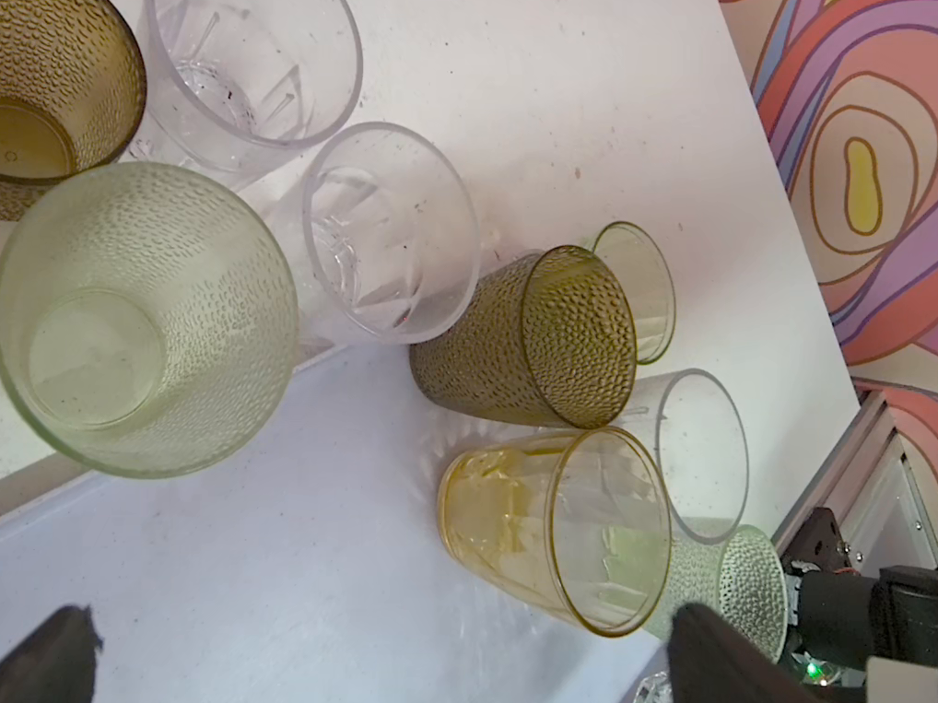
What's the distance between the gripper's fingertips and the amber tumbler at pixel column 533, row 362 in centimetres? No need to be exact.
about 18 cm
Left/right offset of the tray at pixel column 336, row 700 with respect to the end effector in centimetres? No need to be exact.
2 cm to the left
What is the depth value of the tray at pixel column 336, row 700 in centimetres? No need to be exact.
about 29 cm
Using the camera on my hand, how far up or down is the tray at pixel column 336, row 700 from where I point in centimetres? No need to be exact.
20 cm down
